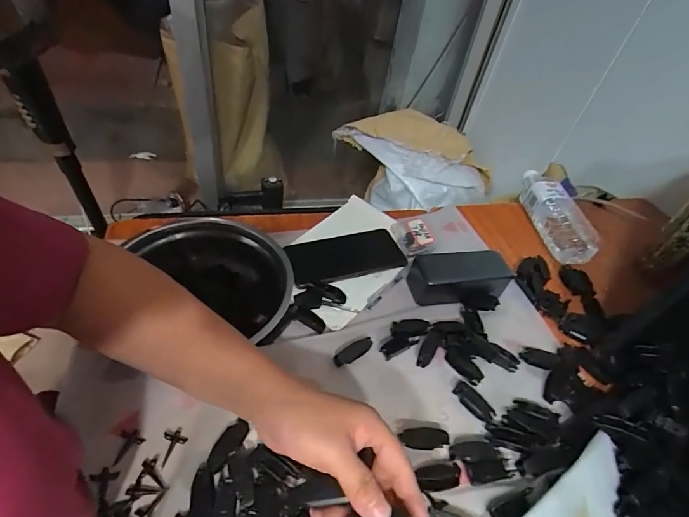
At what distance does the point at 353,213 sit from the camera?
58.4 cm

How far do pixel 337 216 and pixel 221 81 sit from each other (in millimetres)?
806

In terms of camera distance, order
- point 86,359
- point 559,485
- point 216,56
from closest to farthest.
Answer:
point 559,485 → point 86,359 → point 216,56

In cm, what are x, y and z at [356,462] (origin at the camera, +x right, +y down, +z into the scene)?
(0.8, 13.2, 24.7)

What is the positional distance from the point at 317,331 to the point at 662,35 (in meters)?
0.89

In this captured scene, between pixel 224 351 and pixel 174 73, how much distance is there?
1.10 metres

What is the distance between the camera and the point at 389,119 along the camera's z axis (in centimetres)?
111.3

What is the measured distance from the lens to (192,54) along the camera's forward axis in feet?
3.39

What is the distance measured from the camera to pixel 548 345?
479mm

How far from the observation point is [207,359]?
0.28m

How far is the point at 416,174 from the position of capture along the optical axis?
3.635 ft

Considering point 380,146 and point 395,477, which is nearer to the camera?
point 395,477

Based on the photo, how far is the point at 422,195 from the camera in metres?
1.13

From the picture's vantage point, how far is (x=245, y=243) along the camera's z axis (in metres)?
0.49

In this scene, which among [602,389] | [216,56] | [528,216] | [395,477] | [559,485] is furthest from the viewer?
[216,56]

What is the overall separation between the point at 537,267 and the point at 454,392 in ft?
0.83

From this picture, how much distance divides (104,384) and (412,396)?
1.037 feet

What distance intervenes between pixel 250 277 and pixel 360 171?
1.11 metres

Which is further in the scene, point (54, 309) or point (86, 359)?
point (86, 359)

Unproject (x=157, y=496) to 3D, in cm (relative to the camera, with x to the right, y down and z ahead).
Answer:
(-15.9, 20.3, 32.5)

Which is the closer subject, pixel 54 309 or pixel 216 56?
pixel 54 309

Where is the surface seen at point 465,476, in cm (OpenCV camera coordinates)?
(11.6, 20.9, 36.6)

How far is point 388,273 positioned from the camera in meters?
0.52
